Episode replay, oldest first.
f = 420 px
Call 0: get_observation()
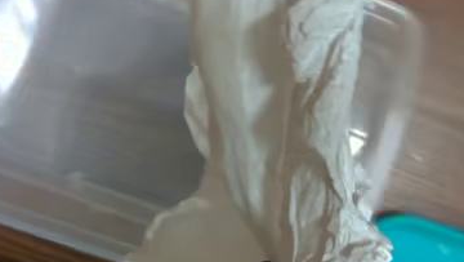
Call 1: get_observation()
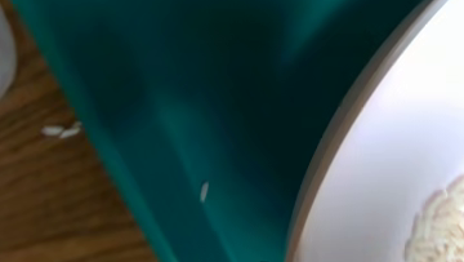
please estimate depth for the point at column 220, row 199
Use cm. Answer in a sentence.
The point at column 220, row 199 is at a depth of 14.4 cm.

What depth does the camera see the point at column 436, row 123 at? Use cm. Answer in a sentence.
Measured from the camera, the point at column 436, row 123 is 9.7 cm away.

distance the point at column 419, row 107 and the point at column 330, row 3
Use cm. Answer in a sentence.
The point at column 419, row 107 and the point at column 330, row 3 are 3.8 cm apart.

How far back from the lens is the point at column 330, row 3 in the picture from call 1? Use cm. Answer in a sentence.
The camera sees the point at column 330, row 3 in the picture from call 1 at a depth of 11.3 cm.

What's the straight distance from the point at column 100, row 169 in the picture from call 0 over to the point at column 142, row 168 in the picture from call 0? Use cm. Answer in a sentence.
Between the point at column 100, row 169 in the picture from call 0 and the point at column 142, row 168 in the picture from call 0, the distance is 3.3 cm.

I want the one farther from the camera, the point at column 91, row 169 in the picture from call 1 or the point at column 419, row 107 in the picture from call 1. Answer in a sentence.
Of the point at column 91, row 169 in the picture from call 1 and the point at column 419, row 107 in the picture from call 1, the more remote from the camera is the point at column 91, row 169 in the picture from call 1.

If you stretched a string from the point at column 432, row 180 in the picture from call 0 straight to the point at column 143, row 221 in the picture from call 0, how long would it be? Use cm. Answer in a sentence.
The point at column 432, row 180 in the picture from call 0 and the point at column 143, row 221 in the picture from call 0 sit about 23.4 cm from each other.

